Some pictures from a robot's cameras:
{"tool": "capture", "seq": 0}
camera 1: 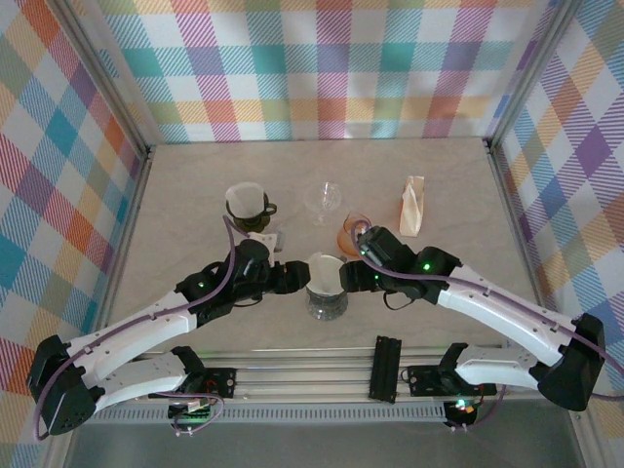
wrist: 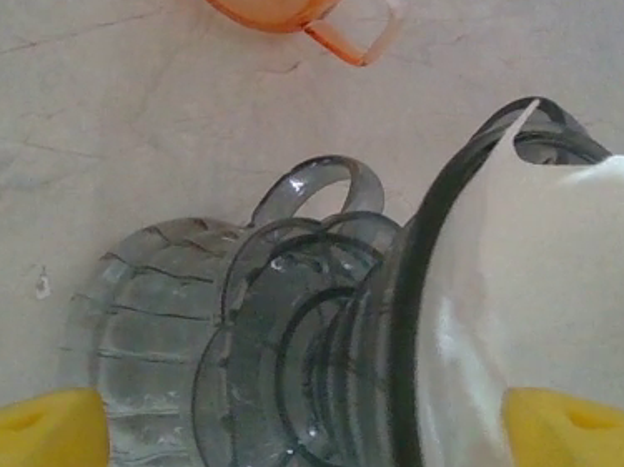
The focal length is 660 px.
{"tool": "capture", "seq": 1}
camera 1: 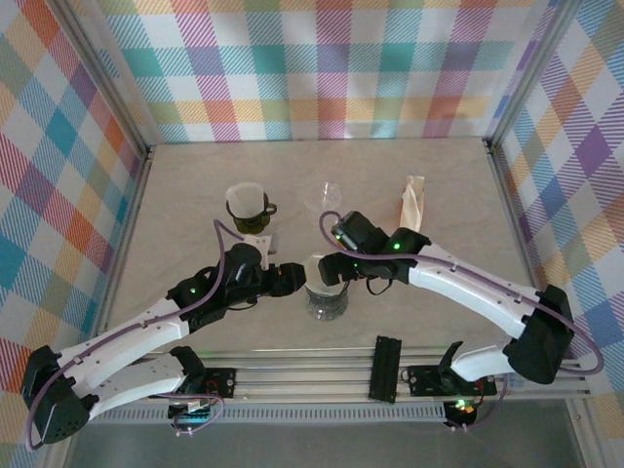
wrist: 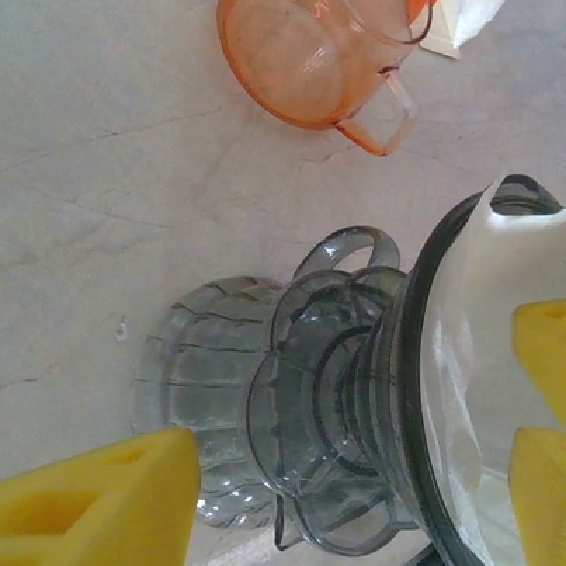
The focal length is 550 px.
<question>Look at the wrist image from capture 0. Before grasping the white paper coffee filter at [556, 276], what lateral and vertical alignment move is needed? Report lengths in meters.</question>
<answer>right: 0.046 metres; up: 0.004 metres</answer>
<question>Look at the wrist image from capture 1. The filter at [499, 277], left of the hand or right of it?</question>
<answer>right</answer>
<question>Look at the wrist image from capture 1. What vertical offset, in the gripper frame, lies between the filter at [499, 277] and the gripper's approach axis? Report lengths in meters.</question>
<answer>up: 0.010 metres</answer>
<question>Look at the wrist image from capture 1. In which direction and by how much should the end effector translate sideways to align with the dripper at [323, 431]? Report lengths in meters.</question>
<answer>left: 0.009 metres</answer>
